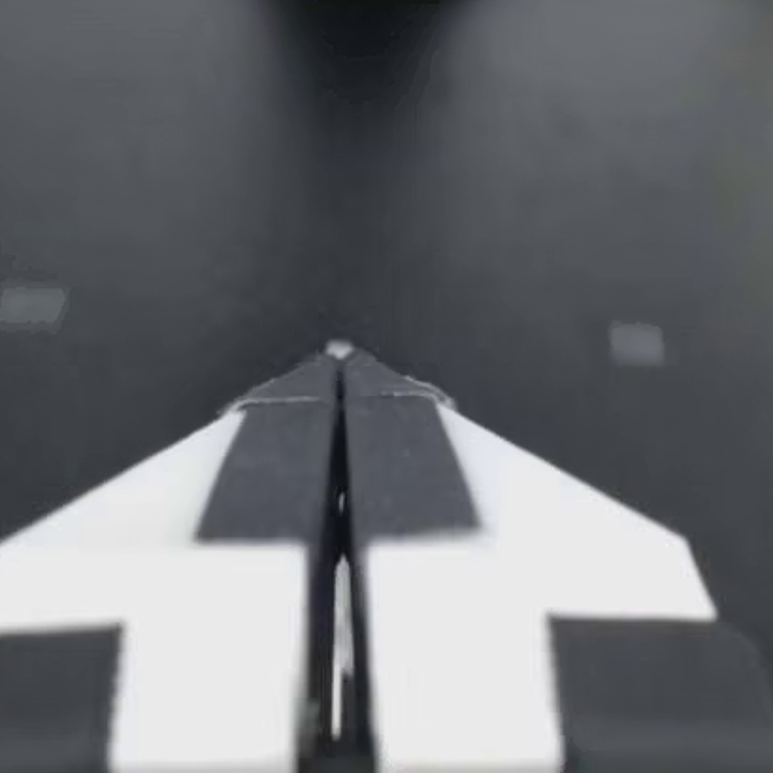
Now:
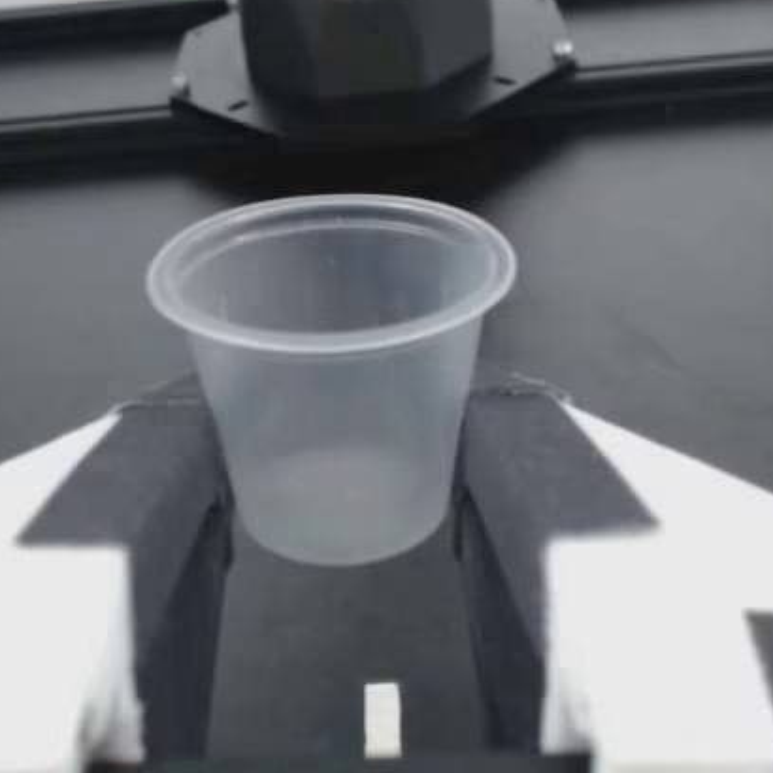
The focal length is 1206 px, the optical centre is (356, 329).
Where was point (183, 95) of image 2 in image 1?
out of view
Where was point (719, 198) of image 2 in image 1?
[654, 23]
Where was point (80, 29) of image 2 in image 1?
out of view
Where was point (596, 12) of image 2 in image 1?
out of view
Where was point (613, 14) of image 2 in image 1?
out of view
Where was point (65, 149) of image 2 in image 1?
out of view
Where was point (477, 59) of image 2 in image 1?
out of view
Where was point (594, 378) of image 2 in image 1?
[529, 156]
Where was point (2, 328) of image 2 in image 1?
[31, 44]
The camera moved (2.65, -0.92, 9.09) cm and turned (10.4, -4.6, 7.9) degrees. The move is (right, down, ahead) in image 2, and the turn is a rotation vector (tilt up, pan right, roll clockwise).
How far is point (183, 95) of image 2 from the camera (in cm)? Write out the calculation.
Match in image 1: out of view, so can't triangulate
Depth ≈ 57.8 cm
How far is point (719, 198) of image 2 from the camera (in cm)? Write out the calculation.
Match in image 1: (654, 23)
Lens distortion: small
With the camera's turn undone = (654, 23) rotated by (-10.4, 4.6, -7.9) degrees = (718, 200)
Shift in y = 200 - 198 = 2 px, too small to triangulate
Depth ≈ 48.1 cm
